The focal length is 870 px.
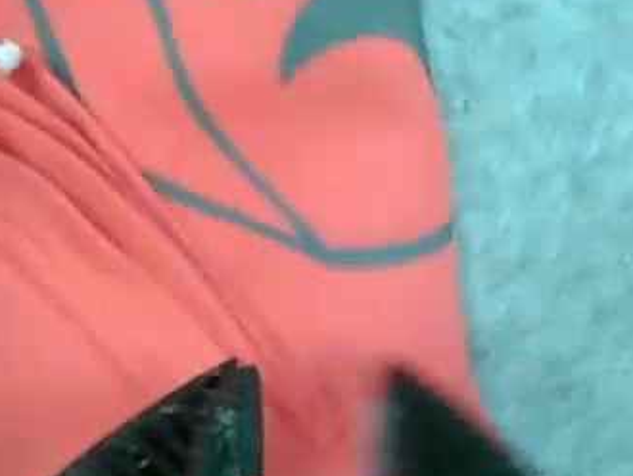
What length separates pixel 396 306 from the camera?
0.560ft

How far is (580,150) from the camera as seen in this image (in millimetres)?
173

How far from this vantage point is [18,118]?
0.149 meters

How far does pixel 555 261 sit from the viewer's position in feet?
0.598

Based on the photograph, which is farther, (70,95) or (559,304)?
(559,304)

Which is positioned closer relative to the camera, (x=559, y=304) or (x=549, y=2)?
(x=549, y=2)

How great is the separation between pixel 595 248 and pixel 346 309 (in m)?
0.055

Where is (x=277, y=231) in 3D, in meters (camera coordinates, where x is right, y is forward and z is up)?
(-0.008, 0.166, 0.001)

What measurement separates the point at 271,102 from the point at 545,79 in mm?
53

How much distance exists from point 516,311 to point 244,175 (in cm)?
6.7

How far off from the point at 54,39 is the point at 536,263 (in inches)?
4.09

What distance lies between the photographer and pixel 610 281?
7.29 inches

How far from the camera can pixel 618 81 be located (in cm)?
16.9

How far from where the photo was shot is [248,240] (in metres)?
0.167

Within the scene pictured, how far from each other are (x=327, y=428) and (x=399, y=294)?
32 mm

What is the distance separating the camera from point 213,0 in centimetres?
15.5

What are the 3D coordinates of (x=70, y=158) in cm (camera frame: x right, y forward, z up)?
(-4.3, 15.3, 1.4)

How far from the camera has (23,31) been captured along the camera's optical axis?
0.154m

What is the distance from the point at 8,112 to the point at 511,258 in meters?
0.101

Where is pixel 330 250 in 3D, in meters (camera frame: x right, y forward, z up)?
(0.003, 0.167, -0.002)
